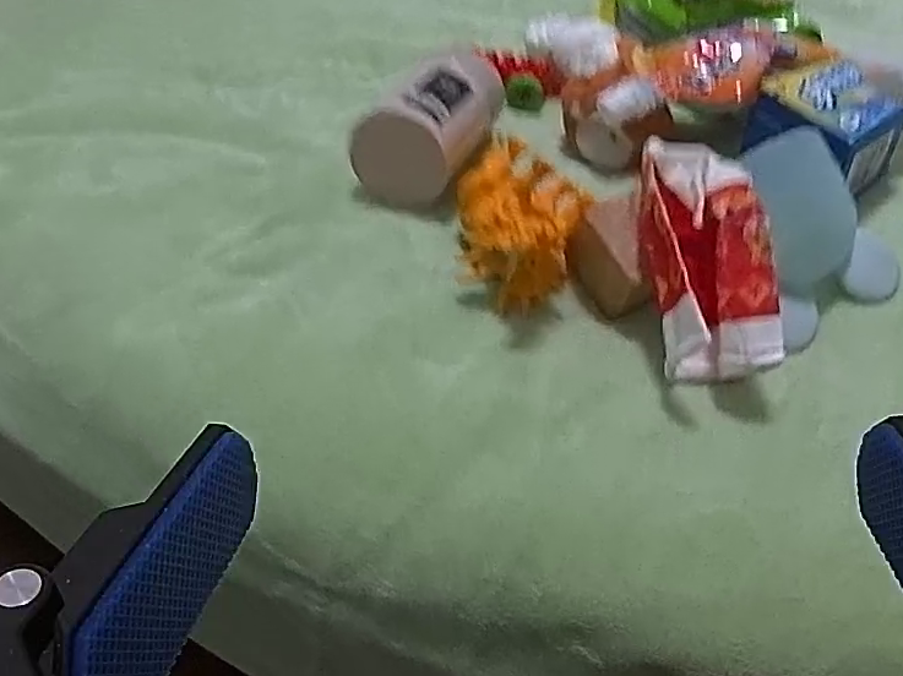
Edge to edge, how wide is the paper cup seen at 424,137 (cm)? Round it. I'd put it at 5 cm.
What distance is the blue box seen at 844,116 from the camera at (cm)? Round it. Somewhere near 31 cm.
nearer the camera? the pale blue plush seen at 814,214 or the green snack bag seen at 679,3 The pale blue plush.
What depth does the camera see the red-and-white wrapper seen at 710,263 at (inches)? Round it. The camera is 10 in from the red-and-white wrapper seen at 710,263.
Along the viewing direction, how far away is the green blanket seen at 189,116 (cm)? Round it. That's 38 cm.
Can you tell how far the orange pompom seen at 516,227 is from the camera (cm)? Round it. I'd estimate 27 cm.
